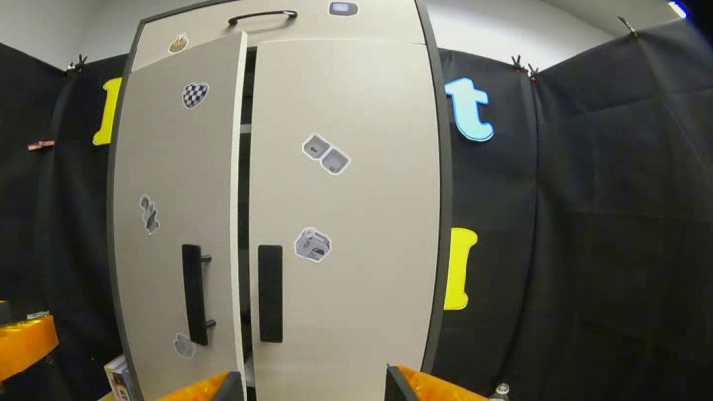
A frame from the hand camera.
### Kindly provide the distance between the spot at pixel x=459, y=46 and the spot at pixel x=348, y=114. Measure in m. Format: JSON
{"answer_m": 1.178}

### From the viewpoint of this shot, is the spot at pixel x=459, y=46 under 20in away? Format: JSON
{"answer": false}

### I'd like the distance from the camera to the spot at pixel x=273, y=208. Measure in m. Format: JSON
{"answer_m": 0.396}

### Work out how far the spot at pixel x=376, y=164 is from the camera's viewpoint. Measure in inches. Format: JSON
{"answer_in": 16.2}

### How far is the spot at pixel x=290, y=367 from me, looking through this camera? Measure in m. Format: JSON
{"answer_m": 0.385}

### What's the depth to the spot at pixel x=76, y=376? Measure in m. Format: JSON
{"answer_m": 0.655}

